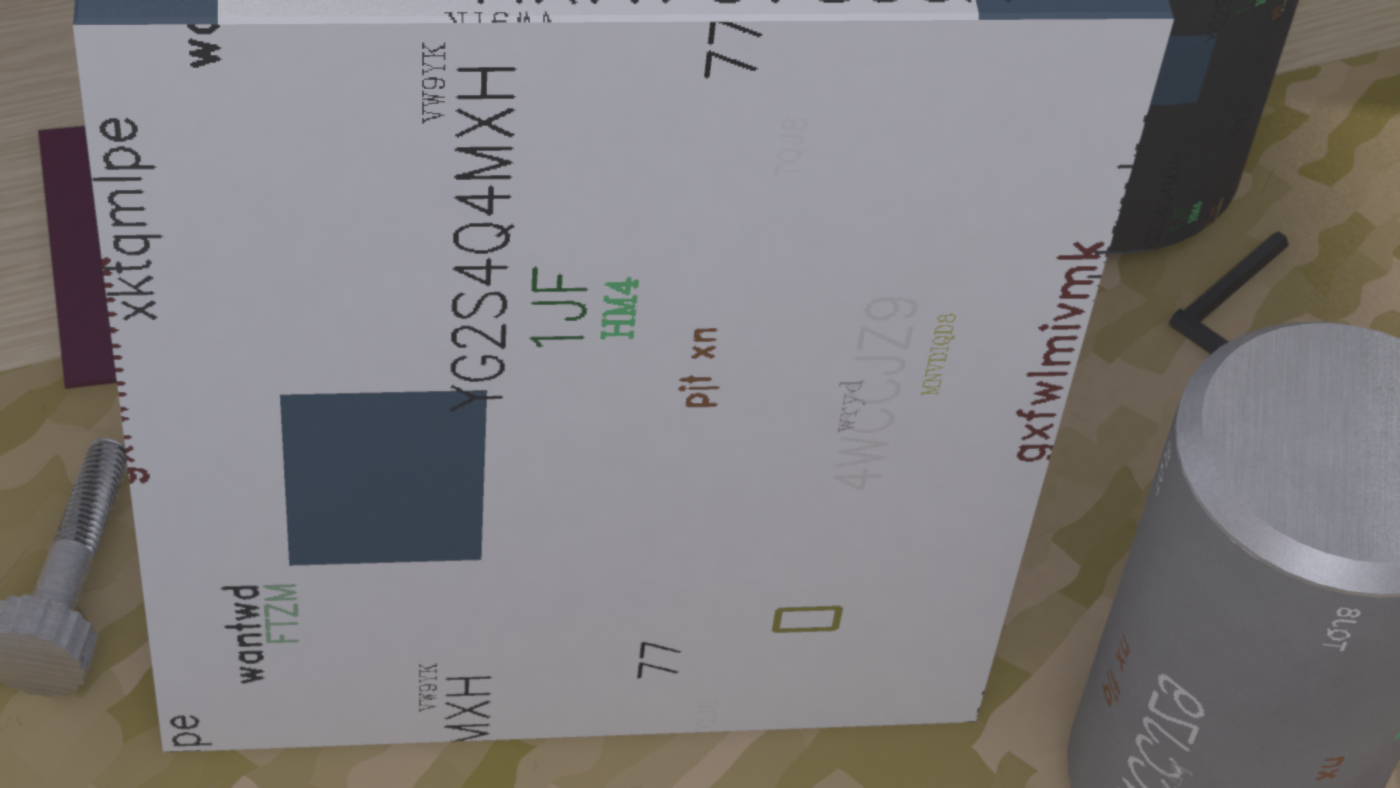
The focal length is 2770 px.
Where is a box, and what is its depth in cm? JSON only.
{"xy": [594, 349], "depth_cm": 50.8}
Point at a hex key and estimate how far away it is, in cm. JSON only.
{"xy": [1222, 292], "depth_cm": 70.4}
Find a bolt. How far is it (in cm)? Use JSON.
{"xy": [49, 617], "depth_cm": 59.0}
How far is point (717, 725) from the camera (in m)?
0.61
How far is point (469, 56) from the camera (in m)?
0.45
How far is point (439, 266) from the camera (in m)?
0.49
